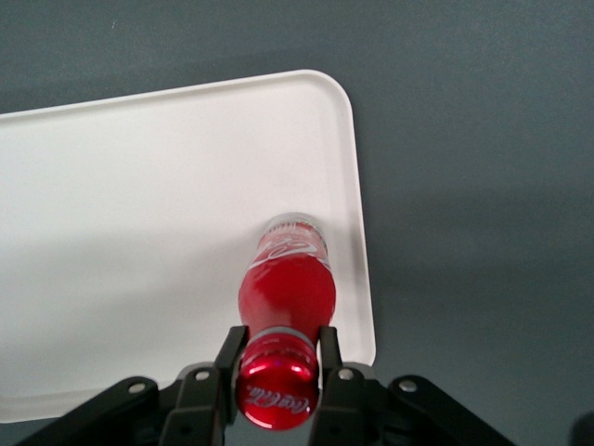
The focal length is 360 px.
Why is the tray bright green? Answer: It isn't green; it's white.
From the camera, how far is the bottle at (286, 287) in cm? Leave out the unit. Answer: 17
Please identify which of the point at (315, 345) and the point at (70, 282) is nearest the camera. Answer: point at (315, 345)
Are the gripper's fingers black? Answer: Yes, the gripper's fingers are black.
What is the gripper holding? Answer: A red Coca-Cola bottle.
How far is the point at (569, 279) from me, looking through this camera in cm? Leave out the unit. Answer: 31
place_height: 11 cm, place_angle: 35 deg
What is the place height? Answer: The place height is 11 cm.
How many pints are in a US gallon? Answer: There are 8 pints in a US gallon.
How far does the point at (70, 282) sit from the bottle at (286, 287) in cm? Leave out the unit. Answer: 24
